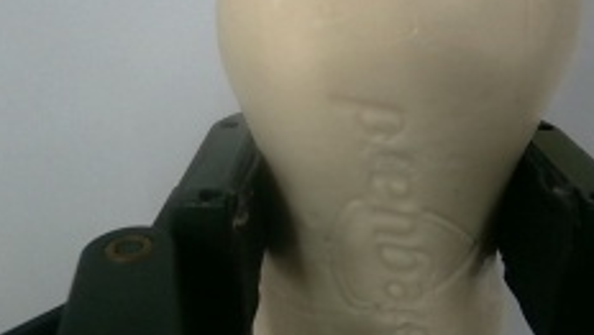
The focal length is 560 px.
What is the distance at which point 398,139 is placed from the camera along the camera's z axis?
0.214 feet

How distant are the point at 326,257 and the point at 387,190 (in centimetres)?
1.3

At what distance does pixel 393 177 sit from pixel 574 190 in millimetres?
23

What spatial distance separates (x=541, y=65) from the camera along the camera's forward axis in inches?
2.46

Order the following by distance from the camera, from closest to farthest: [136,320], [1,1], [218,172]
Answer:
[136,320], [218,172], [1,1]

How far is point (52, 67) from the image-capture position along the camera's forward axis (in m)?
0.192

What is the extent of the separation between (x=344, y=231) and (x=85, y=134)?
14.7 centimetres

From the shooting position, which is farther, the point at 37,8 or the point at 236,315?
the point at 37,8

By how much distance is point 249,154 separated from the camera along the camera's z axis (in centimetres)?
7.8

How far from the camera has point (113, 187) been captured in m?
0.198

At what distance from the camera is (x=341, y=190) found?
0.070 meters

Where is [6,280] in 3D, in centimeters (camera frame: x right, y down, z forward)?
(-10.2, 3.9, 20.4)

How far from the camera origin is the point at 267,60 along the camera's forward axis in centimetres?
6.4

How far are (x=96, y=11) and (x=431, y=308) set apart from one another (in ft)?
0.519

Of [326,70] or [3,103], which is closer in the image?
[326,70]

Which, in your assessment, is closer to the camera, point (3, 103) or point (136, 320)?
point (136, 320)

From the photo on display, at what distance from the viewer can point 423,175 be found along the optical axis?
0.223 ft

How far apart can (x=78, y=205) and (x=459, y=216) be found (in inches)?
6.31

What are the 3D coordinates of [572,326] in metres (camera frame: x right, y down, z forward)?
(0.034, 0.020, 0.069)

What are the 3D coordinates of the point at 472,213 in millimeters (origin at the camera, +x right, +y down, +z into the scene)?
(23, 6, 74)

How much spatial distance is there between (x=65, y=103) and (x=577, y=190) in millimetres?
172

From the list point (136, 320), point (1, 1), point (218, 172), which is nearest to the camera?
point (136, 320)

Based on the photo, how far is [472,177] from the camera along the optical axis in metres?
0.070
